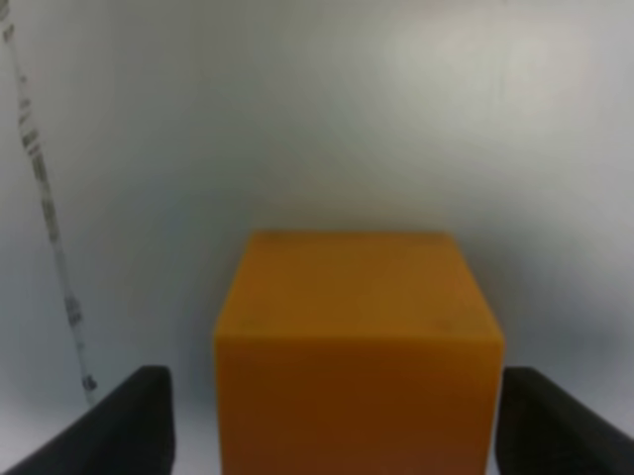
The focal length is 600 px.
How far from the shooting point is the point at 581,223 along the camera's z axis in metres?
0.121

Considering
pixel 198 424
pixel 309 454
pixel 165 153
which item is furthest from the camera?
pixel 198 424

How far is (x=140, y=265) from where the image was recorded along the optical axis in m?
0.130

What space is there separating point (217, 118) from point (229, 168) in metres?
0.010

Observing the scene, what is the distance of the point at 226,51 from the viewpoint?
11.0 centimetres

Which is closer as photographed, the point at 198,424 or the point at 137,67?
the point at 137,67

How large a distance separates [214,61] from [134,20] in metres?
0.015

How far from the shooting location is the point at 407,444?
9.6cm

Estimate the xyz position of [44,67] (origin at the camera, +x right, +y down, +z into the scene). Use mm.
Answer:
(-50, -31, 113)

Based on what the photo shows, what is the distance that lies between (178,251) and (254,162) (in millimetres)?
26

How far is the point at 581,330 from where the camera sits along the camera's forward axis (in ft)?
0.431

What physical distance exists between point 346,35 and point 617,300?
7.9cm

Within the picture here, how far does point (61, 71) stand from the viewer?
11.3 centimetres

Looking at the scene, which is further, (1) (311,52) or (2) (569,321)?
(2) (569,321)

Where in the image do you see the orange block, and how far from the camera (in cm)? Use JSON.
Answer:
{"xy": [357, 346], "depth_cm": 9.0}

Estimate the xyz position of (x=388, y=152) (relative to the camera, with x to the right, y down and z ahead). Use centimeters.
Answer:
(1.4, -1.6, 11.7)

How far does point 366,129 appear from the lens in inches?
4.52

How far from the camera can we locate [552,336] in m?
0.132
